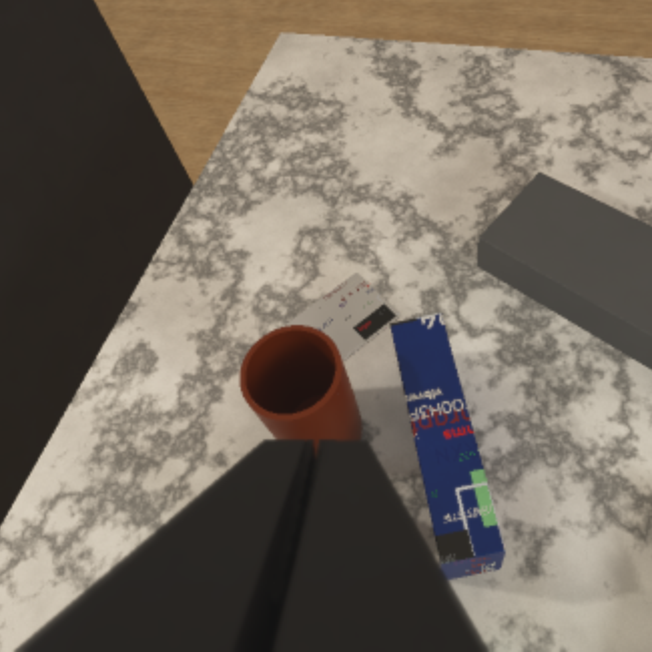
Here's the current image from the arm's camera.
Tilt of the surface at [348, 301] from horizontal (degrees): 0
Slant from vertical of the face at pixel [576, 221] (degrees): 90
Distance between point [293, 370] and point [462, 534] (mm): 143
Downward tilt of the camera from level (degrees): 58
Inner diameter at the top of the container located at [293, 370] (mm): 51
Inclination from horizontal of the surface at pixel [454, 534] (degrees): 0
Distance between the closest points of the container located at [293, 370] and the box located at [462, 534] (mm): 30
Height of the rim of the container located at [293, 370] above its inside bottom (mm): 89
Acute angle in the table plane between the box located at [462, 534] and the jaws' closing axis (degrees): 80
